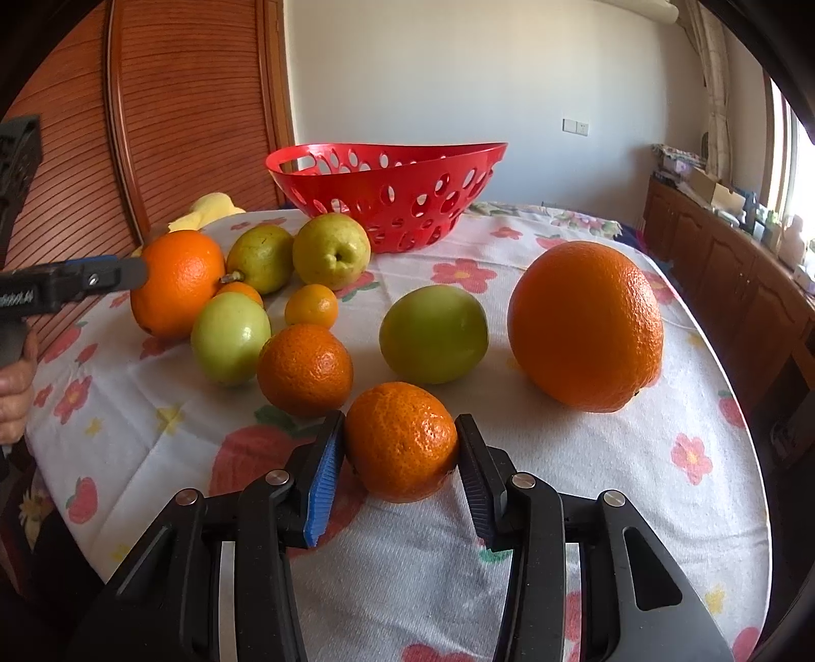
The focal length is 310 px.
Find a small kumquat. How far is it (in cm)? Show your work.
Location: (311, 306)
Endpoints: (286, 303), (338, 308)
Size in the image = √((338 − 286)² + (308 − 303)²) = 52 px
True size ≈ 3.3 cm
Depth = focal length × true size / size in the image = 310 × 3.3 / 52 = 19.7 cm
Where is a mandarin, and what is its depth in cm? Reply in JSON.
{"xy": [304, 369], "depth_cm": 12.6}
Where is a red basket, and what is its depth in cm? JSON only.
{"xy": [387, 204], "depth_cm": 22.3}
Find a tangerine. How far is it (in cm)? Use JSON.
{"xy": [401, 442], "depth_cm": 9.3}
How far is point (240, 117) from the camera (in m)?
0.850
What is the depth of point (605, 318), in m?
0.108
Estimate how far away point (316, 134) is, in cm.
188.7
